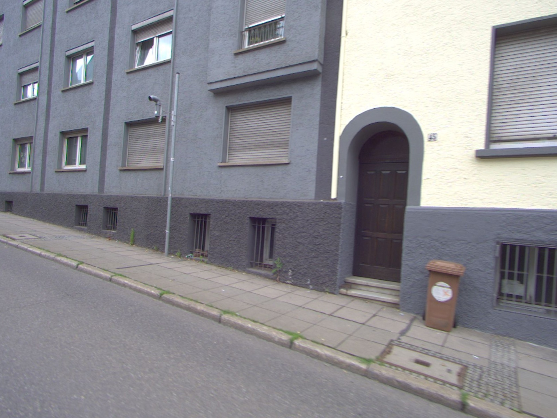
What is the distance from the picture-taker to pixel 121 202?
9.70 metres

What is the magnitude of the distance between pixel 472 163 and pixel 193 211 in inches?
229

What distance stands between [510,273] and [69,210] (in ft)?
38.8

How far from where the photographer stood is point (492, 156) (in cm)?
487

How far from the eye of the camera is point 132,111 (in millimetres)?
9755

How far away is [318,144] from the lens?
6545 mm

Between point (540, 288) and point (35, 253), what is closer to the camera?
point (540, 288)

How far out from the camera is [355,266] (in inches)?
257

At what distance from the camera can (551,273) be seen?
497 cm

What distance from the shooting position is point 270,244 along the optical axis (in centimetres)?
719

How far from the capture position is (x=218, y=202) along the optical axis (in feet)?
25.2

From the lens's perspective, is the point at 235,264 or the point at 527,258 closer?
the point at 527,258

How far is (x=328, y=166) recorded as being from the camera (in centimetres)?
638

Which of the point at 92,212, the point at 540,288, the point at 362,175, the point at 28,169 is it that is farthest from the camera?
the point at 28,169

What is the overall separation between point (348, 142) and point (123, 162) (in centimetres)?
679

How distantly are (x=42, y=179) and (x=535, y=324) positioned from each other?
14335 millimetres

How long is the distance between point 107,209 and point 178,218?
3.16 metres

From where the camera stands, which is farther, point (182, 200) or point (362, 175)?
point (182, 200)

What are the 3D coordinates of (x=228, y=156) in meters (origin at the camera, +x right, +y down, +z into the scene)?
(-1.13, -1.15, 7.92)

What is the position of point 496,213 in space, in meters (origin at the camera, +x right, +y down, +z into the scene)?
(3.11, 0.07, 4.82)

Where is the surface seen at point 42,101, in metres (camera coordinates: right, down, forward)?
(-8.45, -3.72, 12.67)

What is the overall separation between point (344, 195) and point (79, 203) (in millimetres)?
8696

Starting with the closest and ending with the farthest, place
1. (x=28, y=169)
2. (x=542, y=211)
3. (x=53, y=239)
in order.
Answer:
1. (x=542, y=211)
2. (x=53, y=239)
3. (x=28, y=169)
